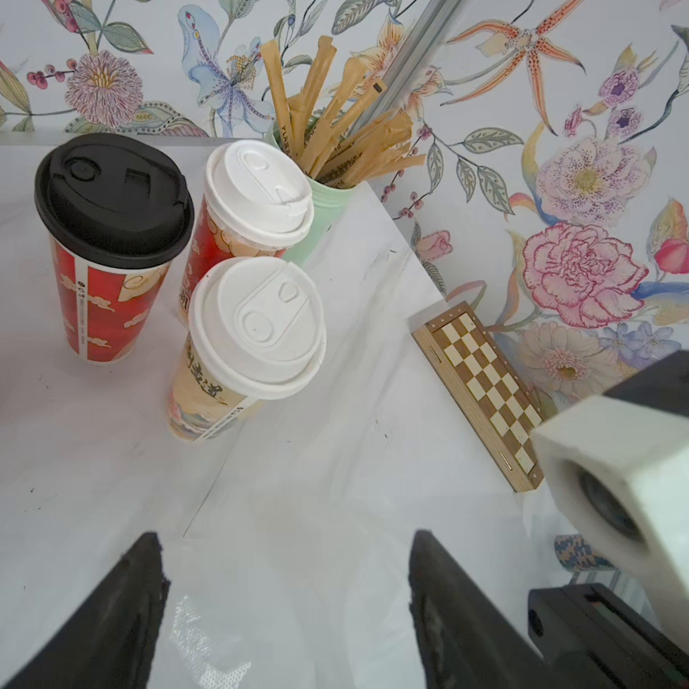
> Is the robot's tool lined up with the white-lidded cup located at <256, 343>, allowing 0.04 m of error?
Yep.
